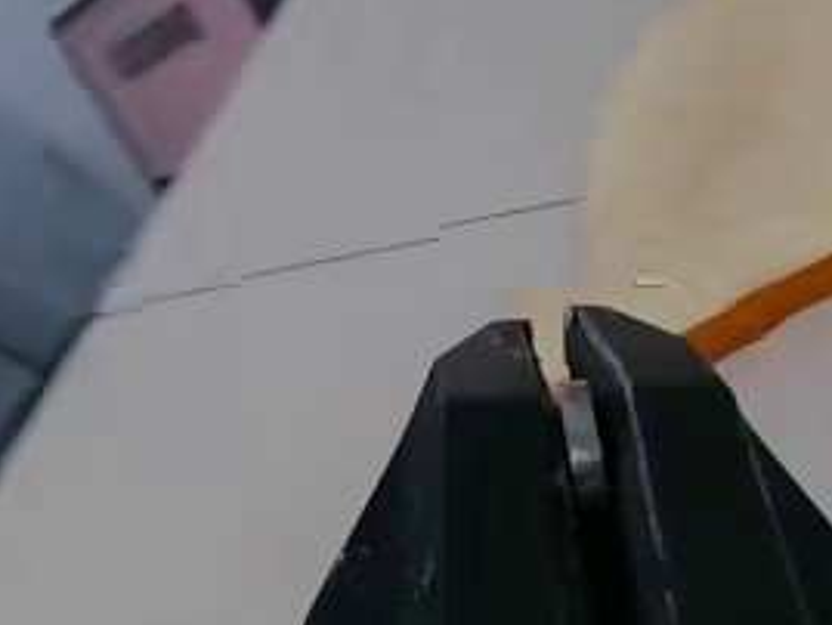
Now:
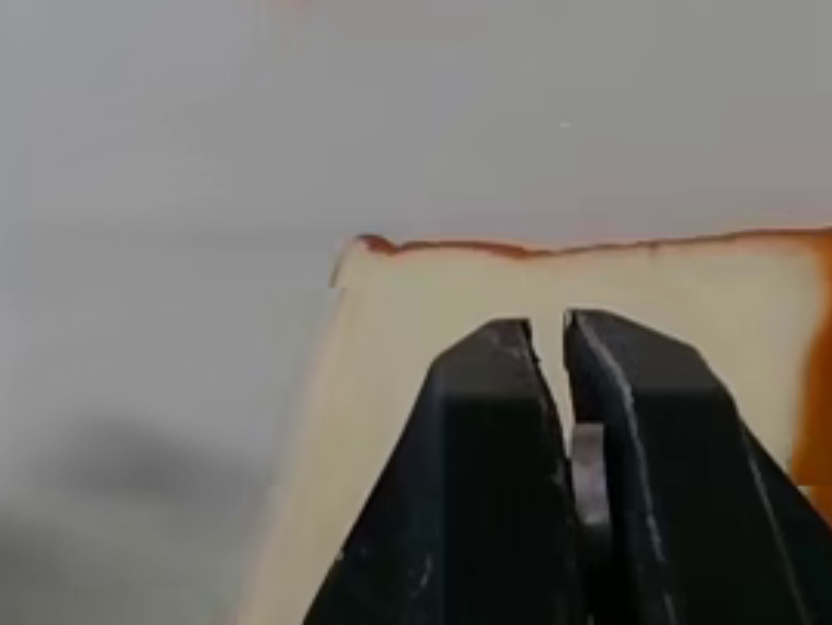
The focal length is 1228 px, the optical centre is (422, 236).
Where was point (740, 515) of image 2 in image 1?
on the gripper
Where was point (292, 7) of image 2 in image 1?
hidden
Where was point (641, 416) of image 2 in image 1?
on the gripper
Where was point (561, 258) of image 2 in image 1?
out of view
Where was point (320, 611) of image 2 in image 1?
on the gripper
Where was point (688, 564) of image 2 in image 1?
on the gripper
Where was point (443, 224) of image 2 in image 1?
out of view
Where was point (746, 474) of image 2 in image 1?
on the gripper
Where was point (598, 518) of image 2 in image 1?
on the gripper
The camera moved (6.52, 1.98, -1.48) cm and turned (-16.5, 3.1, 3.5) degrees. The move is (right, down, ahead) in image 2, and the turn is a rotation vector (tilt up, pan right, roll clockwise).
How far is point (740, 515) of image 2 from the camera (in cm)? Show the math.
Same point in image 1: it moves with the camera, so can't triangulate
Estimated depth ≈ 7.0 cm
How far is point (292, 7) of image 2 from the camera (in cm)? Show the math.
Same point in image 1: hidden, so can't triangulate
Estimated depth ≈ 32.0 cm
